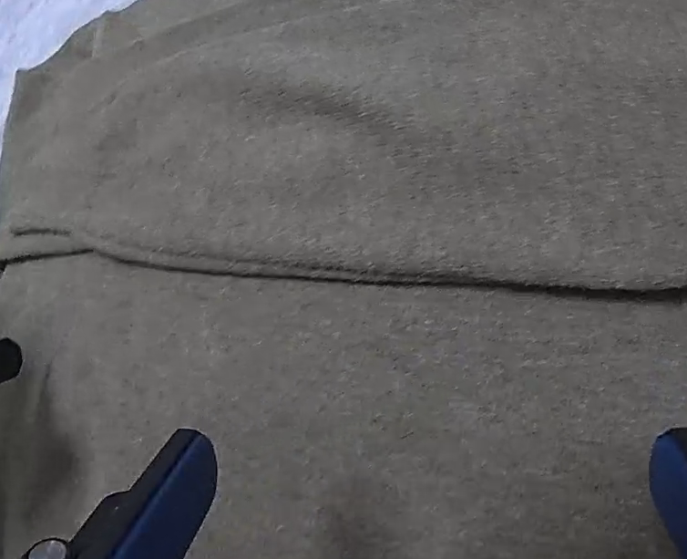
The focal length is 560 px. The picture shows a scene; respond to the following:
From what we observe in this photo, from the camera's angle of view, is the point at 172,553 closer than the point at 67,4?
Yes

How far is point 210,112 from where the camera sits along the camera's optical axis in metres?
0.261

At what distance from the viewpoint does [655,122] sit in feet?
0.546

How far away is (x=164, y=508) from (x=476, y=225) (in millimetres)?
133

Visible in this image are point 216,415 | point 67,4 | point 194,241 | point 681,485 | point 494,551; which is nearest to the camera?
point 681,485

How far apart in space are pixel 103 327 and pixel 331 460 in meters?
0.132

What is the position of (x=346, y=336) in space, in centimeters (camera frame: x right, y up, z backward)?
(0.1, -1.9, -18.8)

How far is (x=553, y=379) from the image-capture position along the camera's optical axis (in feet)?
0.509

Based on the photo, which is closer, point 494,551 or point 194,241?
point 494,551

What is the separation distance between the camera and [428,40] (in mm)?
221

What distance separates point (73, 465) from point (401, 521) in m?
0.156

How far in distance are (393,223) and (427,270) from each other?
0.023 meters

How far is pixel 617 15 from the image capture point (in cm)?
18.6

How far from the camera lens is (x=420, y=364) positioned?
0.174 meters

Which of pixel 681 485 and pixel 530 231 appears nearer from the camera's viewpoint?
pixel 681 485

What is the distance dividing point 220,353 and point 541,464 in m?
0.121

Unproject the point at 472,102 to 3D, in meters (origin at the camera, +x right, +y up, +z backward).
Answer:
(0.048, 0.068, -0.202)

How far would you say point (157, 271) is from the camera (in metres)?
0.239

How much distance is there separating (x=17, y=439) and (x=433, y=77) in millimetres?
268

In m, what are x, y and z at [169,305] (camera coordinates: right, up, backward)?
(-0.073, -0.011, -0.228)

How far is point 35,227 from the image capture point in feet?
0.986

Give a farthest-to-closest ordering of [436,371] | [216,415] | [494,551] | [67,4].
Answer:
[67,4], [216,415], [436,371], [494,551]

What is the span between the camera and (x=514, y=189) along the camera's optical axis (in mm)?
182
